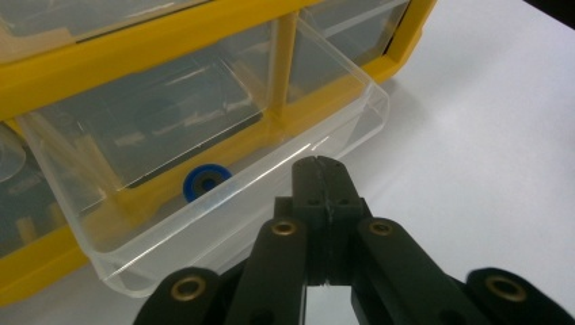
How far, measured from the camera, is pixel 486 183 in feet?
0.769

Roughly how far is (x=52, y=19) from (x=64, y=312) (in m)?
0.151

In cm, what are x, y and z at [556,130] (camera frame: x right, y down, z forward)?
(25.1, -3.0, 27.3)

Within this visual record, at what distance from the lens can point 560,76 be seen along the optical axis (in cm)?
31.3

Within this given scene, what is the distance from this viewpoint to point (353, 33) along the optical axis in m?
0.203

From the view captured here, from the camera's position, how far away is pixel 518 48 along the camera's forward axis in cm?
32.9

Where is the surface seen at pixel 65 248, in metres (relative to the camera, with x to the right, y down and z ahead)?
(-0.116, 0.045, 0.152)

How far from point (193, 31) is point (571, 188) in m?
0.309

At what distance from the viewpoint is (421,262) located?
61mm

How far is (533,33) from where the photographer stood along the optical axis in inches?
13.65

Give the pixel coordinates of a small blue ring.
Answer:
(205, 183)

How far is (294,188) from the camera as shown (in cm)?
8.9

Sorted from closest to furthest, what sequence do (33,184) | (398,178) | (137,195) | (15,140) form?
(15,140), (33,184), (137,195), (398,178)

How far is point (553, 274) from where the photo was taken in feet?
0.669

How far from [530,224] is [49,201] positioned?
31.2cm

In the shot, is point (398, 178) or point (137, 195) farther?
point (398, 178)

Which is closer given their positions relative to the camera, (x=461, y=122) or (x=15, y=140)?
(x=15, y=140)

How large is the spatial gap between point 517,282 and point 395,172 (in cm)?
17.6
